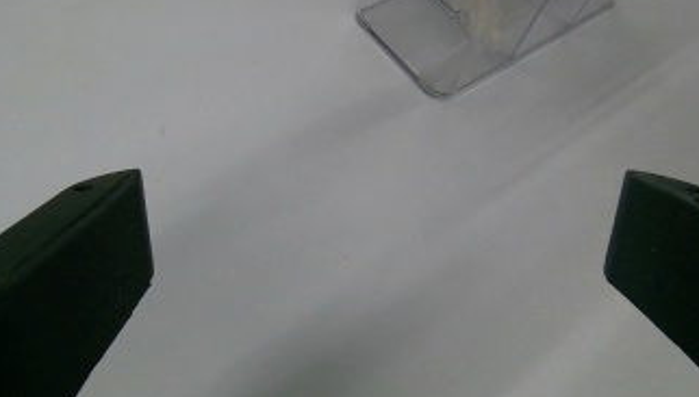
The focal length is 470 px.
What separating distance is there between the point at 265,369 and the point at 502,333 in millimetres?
74

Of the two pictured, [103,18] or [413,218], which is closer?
[413,218]

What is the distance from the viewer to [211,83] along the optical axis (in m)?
0.180

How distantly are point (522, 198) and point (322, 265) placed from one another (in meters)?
0.078

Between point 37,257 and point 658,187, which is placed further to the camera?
point 658,187

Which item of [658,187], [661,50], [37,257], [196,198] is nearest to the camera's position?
[37,257]

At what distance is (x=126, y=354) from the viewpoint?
0.134 m

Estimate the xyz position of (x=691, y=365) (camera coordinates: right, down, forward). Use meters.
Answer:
(0.110, 0.054, 0.153)

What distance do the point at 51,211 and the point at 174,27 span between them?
143mm

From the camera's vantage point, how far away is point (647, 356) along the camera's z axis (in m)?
0.153

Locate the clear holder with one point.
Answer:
[483, 20]

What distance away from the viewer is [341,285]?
151mm

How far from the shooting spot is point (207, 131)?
170 mm

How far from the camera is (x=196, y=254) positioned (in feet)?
0.490

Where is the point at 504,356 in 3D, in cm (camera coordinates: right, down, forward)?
(4.8, 4.9, 14.7)

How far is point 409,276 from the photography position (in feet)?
0.508

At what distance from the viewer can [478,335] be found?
0.149 meters

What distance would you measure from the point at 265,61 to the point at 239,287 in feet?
0.306
